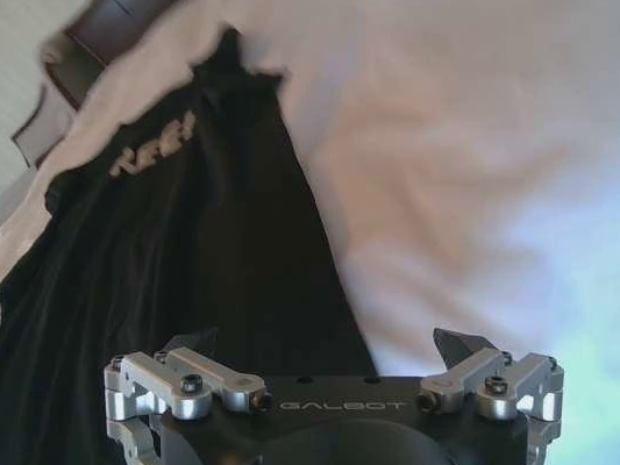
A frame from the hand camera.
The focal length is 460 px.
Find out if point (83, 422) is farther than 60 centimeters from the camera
No
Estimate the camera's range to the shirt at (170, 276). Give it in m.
0.358 meters
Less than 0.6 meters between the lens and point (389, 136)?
Yes
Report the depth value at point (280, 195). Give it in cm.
36.0 centimeters
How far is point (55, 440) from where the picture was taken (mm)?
360 millimeters
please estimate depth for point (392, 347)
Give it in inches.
10.0 inches
